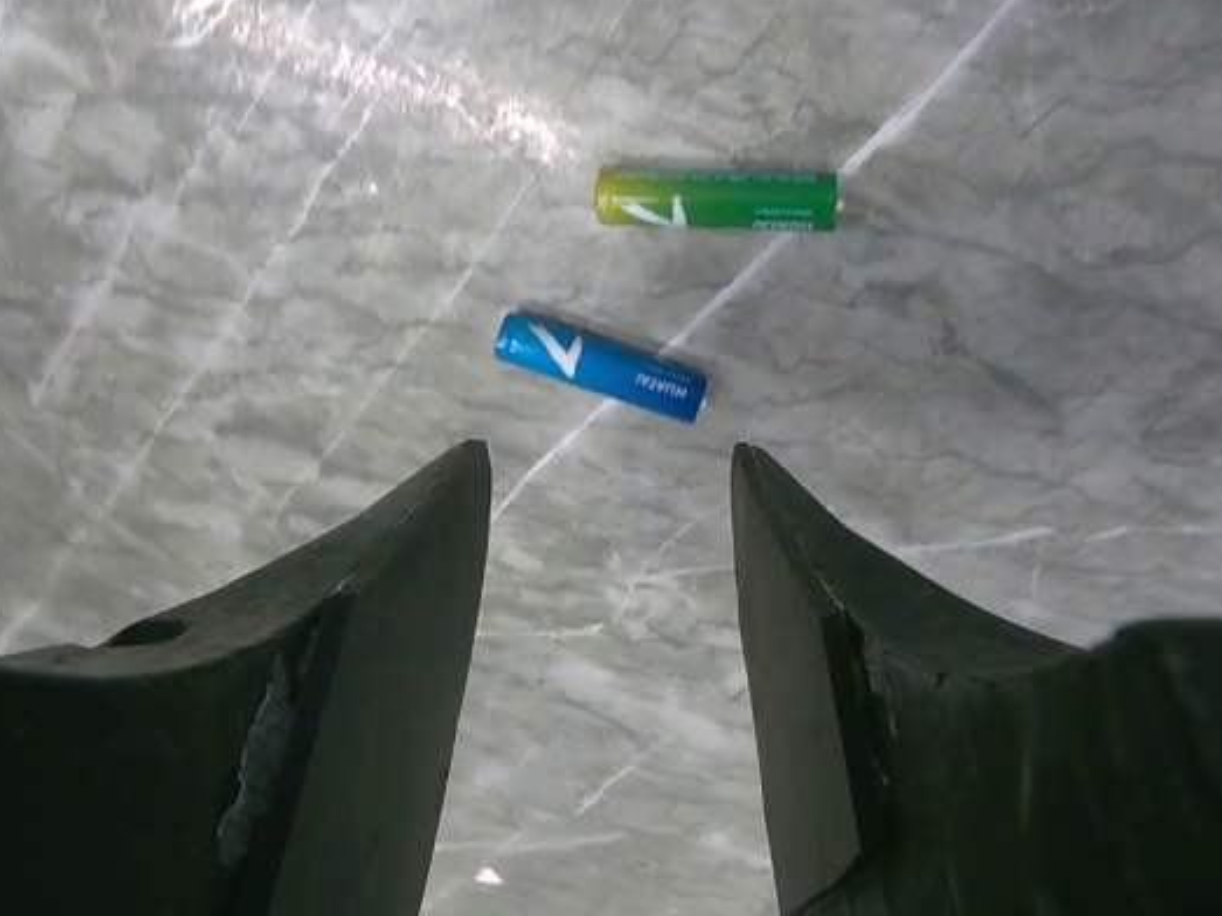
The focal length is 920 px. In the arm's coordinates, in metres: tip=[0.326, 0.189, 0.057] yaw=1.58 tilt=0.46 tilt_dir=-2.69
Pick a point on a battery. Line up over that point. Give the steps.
Battery: pixel (545, 344)
Going straight down, the gripper lands at: (652, 361)
Error right in the image: about -0.021 m
Error up in the image: about 0.002 m
Image right, in the arm's axes = (cos(yaw), sin(yaw)) = (cos(1.58), sin(1.58)) = (-0.009, 1.000)
Image up, in the arm's axes = (-sin(yaw), cos(yaw)) = (-1.000, -0.009)
Move = error right * image right + error up * image up = -0.021 * (-0.009, 1.000) + 0.002 * (-1.000, -0.009) = (-0.002, -0.021) m
Goal = tip + move = (0.326, 0.189) + (-0.002, -0.021) = (0.324, 0.168) m
Length of the move = sqrt((-0.002)^2 + (-0.021)^2) = 0.021 m
Lined up to begin with (within 0.02 m)? 0.021 >= 0.02, so no
